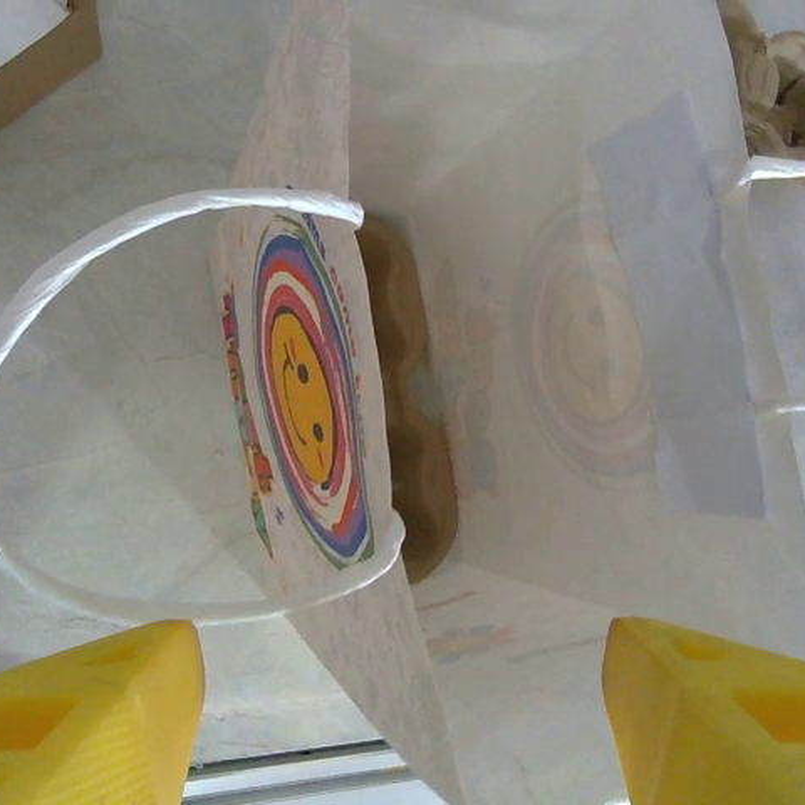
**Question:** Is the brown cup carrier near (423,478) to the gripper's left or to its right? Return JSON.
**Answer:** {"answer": "right"}

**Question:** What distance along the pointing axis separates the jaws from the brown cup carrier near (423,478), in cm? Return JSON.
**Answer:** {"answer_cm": 26.0}

